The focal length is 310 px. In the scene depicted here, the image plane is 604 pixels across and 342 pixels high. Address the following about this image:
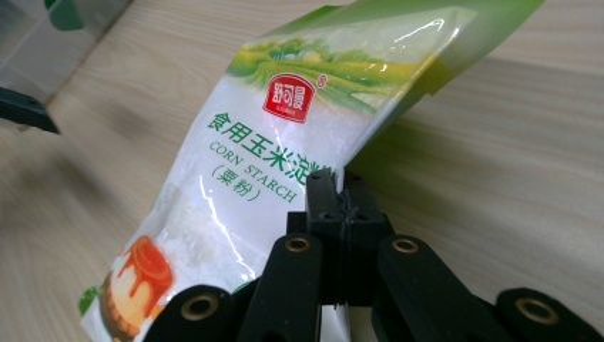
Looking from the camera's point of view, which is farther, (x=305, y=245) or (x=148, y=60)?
(x=148, y=60)

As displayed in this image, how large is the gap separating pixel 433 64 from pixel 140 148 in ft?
0.758

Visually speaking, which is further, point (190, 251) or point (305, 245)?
point (190, 251)

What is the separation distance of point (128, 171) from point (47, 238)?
8.7 centimetres

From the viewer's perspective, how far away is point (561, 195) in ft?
0.403

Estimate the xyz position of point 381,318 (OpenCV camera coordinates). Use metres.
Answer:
(0.018, 0.034, 0.071)

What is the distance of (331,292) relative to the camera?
7.9cm

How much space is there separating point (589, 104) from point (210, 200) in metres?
0.170

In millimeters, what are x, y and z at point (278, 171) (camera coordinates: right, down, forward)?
(-10, 0, 128)

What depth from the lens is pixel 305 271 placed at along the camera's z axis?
0.062 meters

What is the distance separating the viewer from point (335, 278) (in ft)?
0.259

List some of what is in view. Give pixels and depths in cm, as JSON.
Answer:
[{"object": "starch bag", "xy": [285, 150], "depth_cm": 12.9}]

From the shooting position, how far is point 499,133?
0.143m

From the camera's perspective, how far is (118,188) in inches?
9.29

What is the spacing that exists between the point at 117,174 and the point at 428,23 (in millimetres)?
244

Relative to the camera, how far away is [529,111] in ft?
0.462

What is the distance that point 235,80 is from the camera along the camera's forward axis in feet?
0.545

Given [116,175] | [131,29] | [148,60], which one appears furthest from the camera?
[131,29]
